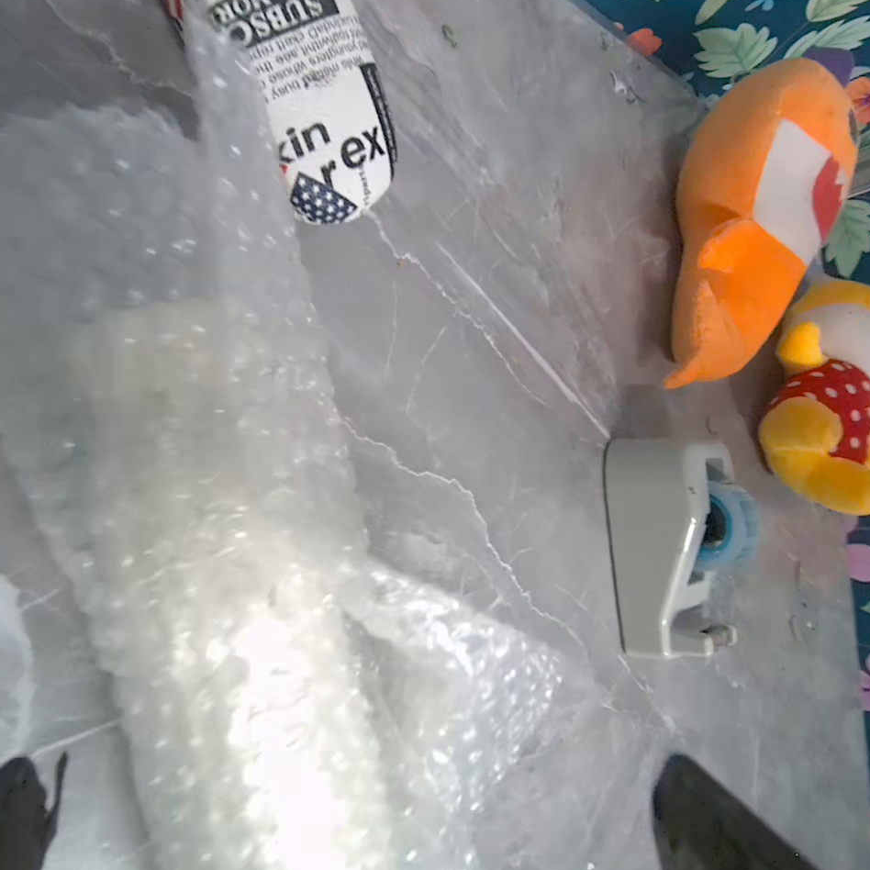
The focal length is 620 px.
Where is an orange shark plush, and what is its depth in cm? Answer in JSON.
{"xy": [765, 176], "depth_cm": 37.1}
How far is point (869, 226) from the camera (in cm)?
63.3
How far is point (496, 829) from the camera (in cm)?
28.1
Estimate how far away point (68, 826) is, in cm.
18.0
